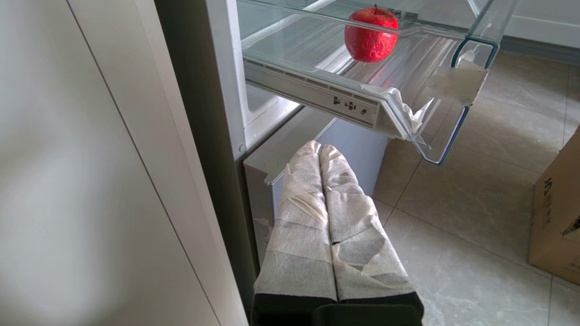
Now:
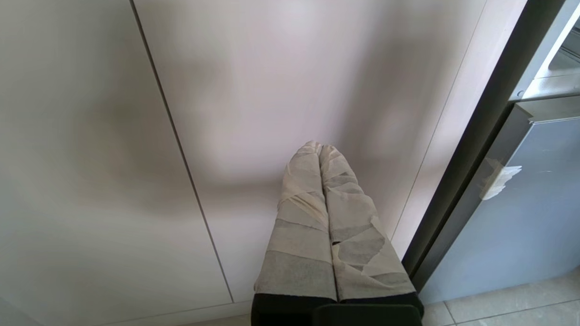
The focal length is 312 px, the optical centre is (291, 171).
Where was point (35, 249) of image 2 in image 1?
out of view
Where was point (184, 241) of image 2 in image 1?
out of view
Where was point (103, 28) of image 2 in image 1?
out of view
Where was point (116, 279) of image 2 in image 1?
out of view
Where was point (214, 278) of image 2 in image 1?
out of view
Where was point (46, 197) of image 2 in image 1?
out of view
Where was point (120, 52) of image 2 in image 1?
out of view
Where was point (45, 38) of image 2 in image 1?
out of view
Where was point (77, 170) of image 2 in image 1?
out of view
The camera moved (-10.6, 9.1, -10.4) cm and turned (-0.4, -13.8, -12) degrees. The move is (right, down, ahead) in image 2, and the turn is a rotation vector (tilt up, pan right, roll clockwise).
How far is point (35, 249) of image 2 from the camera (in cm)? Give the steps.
Same point in image 1: out of view, so can't triangulate
Depth by eye ≈ 57.4 cm
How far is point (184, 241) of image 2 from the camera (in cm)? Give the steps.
Same point in image 1: out of view, so can't triangulate
Depth by eye ≈ 66.0 cm
